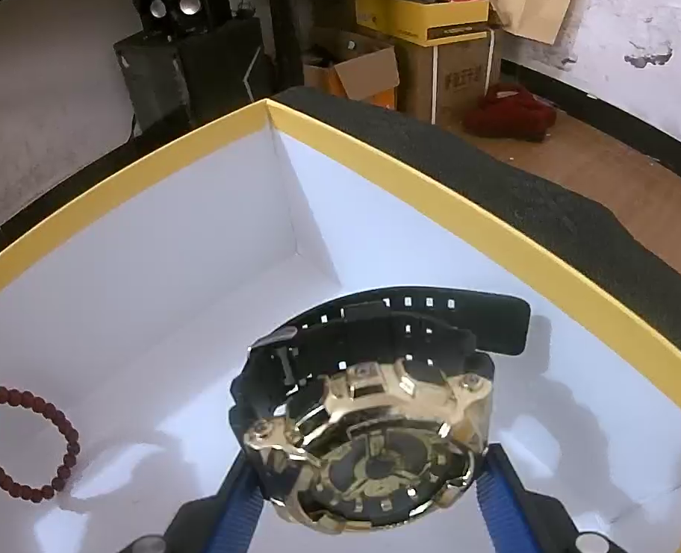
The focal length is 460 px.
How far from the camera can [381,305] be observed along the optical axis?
0.459 feet

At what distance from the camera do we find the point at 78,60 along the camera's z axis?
930mm

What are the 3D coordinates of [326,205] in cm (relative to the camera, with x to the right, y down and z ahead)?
(-0.7, -3.5, 22.5)

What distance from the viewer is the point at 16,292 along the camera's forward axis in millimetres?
171

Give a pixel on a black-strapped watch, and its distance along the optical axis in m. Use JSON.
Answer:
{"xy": [370, 424], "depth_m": 0.090}

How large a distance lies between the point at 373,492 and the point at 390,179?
120 mm

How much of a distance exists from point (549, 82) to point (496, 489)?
60.91 inches

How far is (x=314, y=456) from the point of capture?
88 millimetres

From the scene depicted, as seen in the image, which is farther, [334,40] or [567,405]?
[334,40]

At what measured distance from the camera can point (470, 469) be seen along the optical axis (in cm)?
9.6

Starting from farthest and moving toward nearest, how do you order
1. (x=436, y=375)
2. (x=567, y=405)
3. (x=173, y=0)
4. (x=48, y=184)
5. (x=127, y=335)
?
(x=48, y=184), (x=173, y=0), (x=127, y=335), (x=567, y=405), (x=436, y=375)

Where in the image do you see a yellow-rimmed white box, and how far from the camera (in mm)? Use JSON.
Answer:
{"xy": [632, 319], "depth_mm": 112}

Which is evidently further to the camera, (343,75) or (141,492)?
(343,75)

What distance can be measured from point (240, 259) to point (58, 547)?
0.188m

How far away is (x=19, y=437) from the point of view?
20.1cm

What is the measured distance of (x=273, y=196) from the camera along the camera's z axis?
247mm

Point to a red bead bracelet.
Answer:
[34,446]

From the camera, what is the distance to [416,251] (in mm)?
186

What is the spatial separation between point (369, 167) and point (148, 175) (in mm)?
99

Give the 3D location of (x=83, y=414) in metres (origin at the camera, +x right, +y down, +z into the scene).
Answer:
(-0.147, 0.072, 0.220)
